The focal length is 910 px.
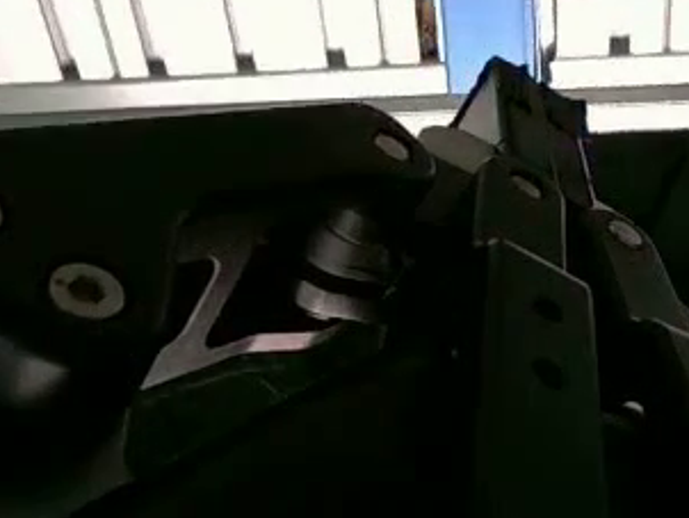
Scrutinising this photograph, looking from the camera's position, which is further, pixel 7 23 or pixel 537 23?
pixel 7 23

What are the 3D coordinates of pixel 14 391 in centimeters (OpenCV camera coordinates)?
(-2.5, 1.0, 7.3)

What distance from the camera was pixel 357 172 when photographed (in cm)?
10.6

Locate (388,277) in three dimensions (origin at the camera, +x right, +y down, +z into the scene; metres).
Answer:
(0.006, 0.002, 0.114)

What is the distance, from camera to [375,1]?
365 millimetres

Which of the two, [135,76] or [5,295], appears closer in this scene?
[5,295]

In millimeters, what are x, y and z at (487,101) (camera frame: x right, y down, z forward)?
(24, -27, 150)

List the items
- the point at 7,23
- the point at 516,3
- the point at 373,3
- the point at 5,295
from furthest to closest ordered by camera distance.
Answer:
the point at 7,23 → the point at 373,3 → the point at 516,3 → the point at 5,295

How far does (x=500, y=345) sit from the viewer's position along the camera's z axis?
0.273ft

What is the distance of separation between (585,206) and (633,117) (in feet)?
0.890

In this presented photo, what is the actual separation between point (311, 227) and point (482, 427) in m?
0.040

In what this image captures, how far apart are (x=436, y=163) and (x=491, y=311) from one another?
0.043 meters

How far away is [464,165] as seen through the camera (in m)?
0.129

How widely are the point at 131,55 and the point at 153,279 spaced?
0.338 metres

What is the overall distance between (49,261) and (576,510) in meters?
0.046

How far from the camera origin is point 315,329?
0.362 feet

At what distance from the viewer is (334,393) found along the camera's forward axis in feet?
0.271

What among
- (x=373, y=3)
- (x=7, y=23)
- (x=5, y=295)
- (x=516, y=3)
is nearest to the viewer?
(x=5, y=295)

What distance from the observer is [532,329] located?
0.088 m

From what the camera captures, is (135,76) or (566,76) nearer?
(566,76)

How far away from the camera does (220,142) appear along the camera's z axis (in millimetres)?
100

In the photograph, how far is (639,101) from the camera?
0.373 m

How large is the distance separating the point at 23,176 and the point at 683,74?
1.098 ft
